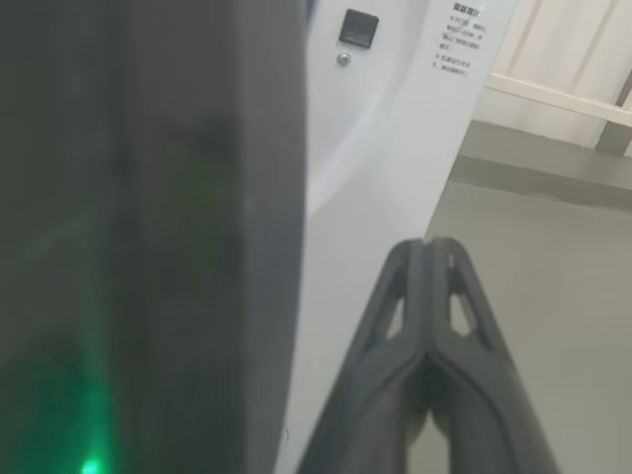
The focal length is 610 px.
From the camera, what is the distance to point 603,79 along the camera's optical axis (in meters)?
1.420

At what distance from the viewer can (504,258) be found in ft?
3.740

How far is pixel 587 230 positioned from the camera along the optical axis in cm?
136.5

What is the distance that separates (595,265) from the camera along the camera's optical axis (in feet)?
4.001

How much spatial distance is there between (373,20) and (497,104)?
1.315 m

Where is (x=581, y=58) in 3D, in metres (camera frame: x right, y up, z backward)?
(0.649, 0.439, -1.390)

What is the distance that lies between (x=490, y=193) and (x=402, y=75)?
1.043m

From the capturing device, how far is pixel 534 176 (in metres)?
1.414

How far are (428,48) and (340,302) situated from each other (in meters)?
0.214

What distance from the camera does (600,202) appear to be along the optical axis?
148.4cm

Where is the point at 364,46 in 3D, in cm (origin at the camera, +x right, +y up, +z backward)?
(3.2, 12.5, -39.9)

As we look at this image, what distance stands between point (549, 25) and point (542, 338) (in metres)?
0.790

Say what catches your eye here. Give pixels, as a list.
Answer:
- door [20, 147]

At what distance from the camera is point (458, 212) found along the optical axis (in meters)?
1.250

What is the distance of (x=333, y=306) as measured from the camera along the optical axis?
50.0cm
